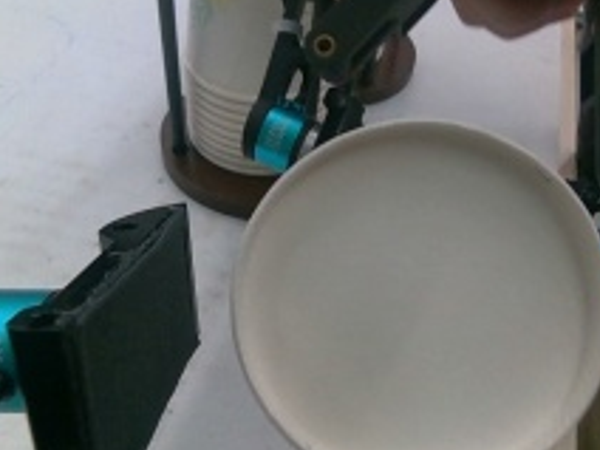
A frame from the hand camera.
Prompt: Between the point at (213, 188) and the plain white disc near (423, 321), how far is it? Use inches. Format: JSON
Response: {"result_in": 7.8}

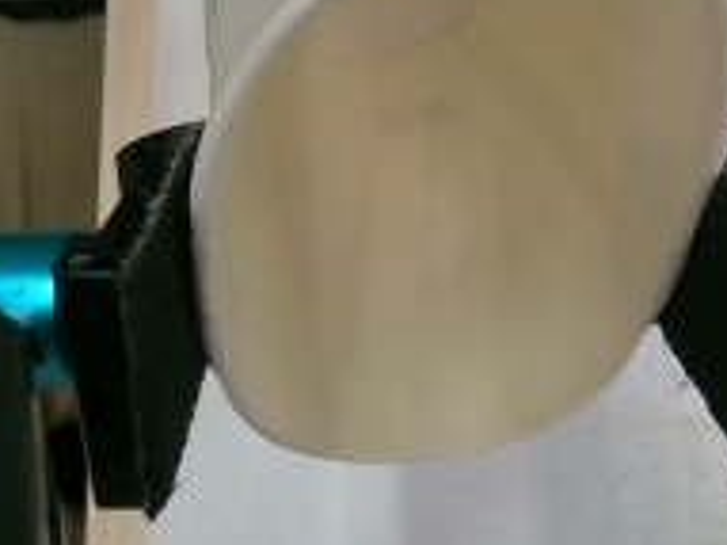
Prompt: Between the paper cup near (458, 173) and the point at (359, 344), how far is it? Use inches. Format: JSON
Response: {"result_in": 1.2}

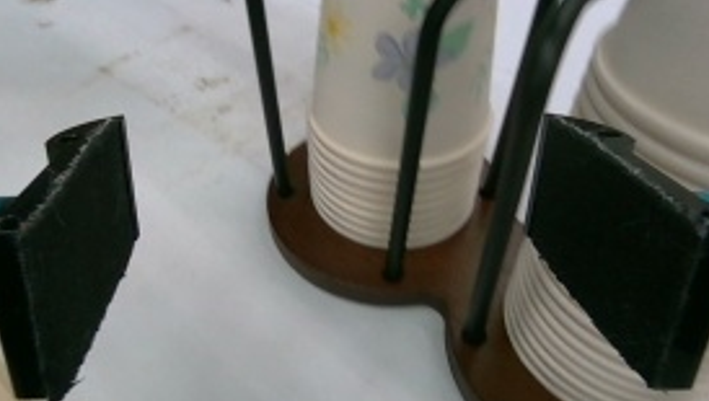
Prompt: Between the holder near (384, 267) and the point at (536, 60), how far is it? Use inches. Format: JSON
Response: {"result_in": 4.4}

